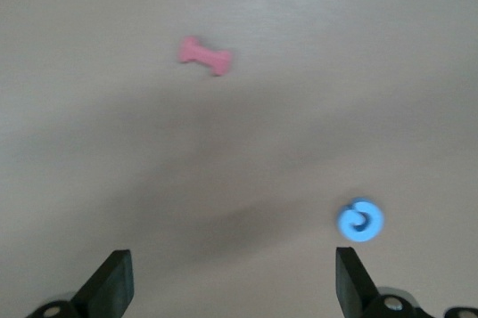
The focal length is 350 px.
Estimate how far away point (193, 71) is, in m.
0.24
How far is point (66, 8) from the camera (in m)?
0.23
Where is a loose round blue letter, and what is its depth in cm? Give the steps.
Pixel: (359, 220)
Opposite edges: (344, 236), (375, 205)
Span in pixels = sqrt((375 - 344)^2 + (236 - 205)^2) = 44 px
Physical span ≈ 3.4 cm
Depth = focal length * physical span / span in pixels = 350 * 3.4 / 44 = 27.0 cm
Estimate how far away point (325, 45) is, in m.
0.24
